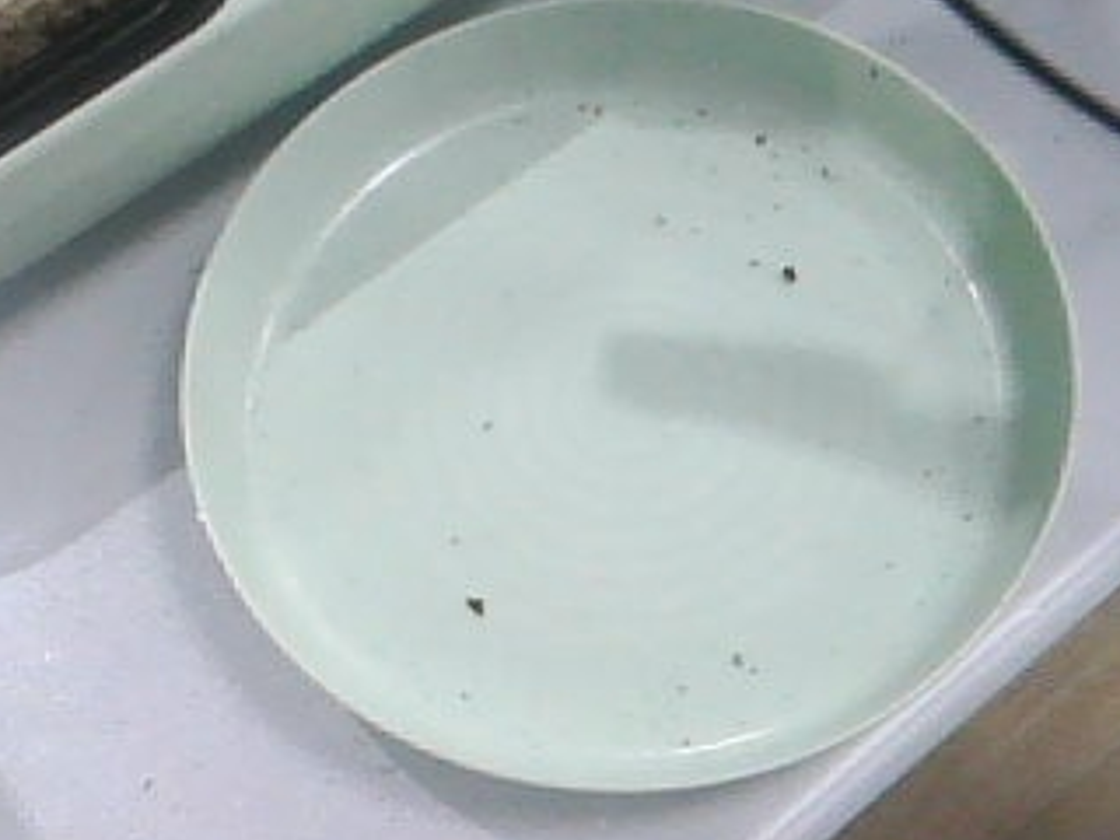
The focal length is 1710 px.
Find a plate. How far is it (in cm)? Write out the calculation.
Location: (624, 390)
Edges: (183, 395), (1072, 395)
Size in the image = 1072 - 183 = 889 px
Physical size ~ 18.3 cm
Distance from the camera = focal length * physical size / size in the image = 1710 * 18.3 / 889 = 35.2 cm
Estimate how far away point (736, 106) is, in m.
0.395
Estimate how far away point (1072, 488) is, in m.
0.364
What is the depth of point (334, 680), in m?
0.334
